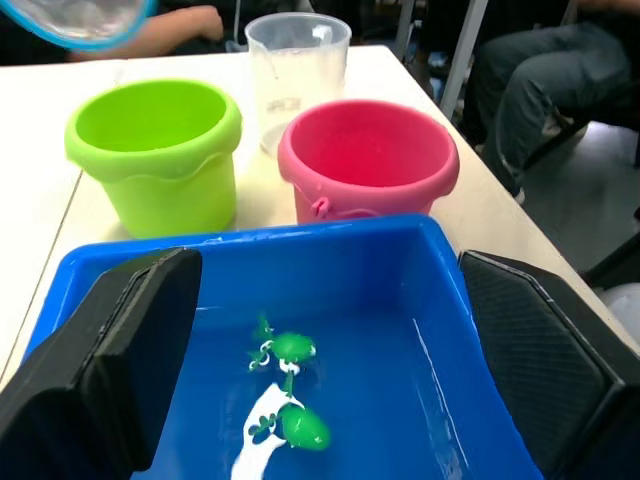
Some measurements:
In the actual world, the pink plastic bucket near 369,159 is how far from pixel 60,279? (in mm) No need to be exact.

They're about 213 millimeters apart.

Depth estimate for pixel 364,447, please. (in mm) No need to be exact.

Pixel 364,447 sits about 182 millimeters away.

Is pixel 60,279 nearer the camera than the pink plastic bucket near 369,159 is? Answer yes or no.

Yes.

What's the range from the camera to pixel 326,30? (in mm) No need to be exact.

Somewhere near 353 millimeters.

